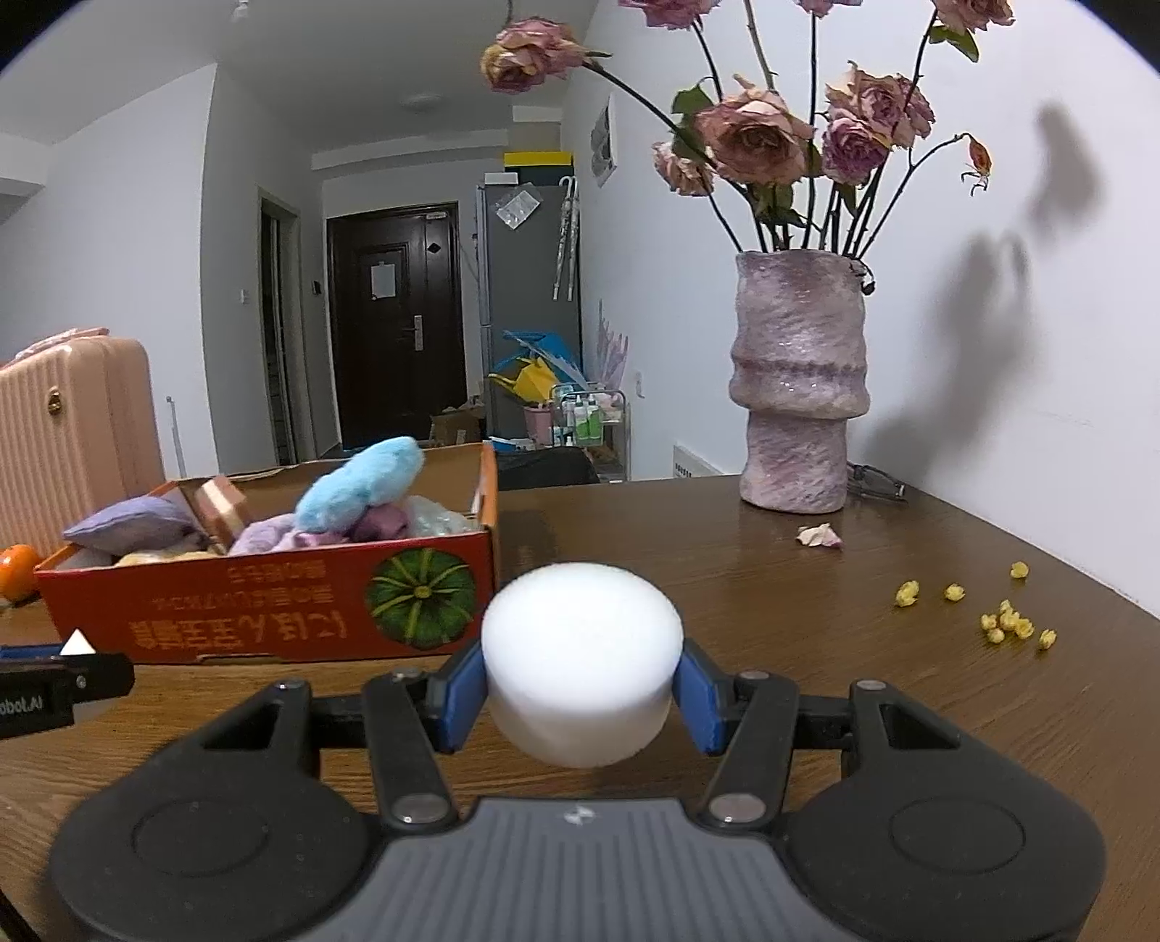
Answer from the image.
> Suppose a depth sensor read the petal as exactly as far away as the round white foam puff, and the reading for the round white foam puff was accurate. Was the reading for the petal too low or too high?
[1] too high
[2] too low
2
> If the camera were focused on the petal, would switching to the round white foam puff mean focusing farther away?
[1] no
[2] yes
1
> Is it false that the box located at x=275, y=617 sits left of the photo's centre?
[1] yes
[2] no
2
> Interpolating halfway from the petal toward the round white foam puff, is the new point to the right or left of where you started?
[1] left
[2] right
1
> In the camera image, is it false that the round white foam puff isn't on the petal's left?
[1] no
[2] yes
2
